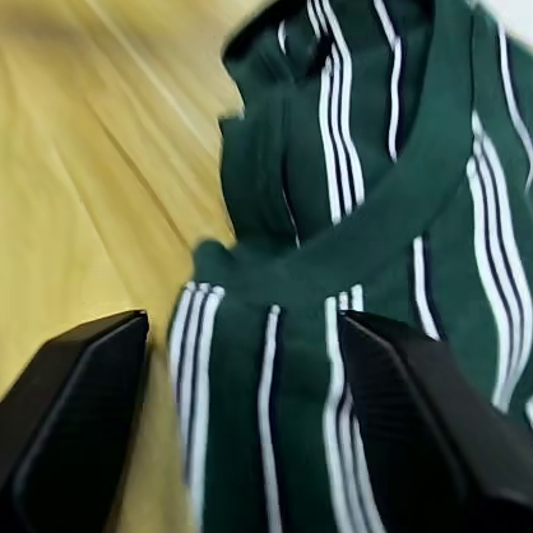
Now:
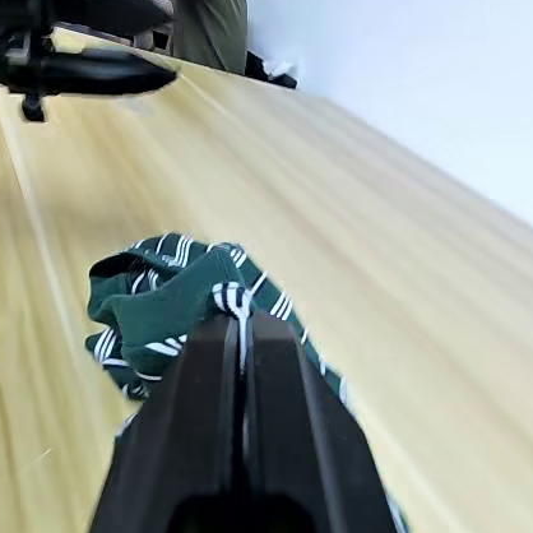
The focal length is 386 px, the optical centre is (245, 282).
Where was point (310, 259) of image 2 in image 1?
hidden
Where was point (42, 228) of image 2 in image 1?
[118, 30]
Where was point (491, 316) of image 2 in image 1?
out of view
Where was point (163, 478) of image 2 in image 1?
on the gripper
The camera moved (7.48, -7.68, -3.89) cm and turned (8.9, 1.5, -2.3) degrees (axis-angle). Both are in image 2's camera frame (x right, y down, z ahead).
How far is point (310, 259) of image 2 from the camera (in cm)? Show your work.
In image 1: hidden, so can't triangulate
Depth ≈ 37.9 cm
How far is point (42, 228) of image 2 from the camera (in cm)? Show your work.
In image 1: (118, 30)
Lens distortion: small
Without the rotation = (118, 30) rotated by (-8.9, -1.5, 2.3) degrees = (126, 102)
Disparity in y = 102 − 228 = -126 px
Pixels from centre = 102 − 282 = -180 px
Depth = (focal length × move down − pixels from centre × move ahead) ÷ disparity = (386 × (-7.68) − (-180) × (-3.89)) ÷ (-126) = (-2964.48 − 700.2) ÷ (-126) = -3664.68 ÷ (-126) = 29.1 cm
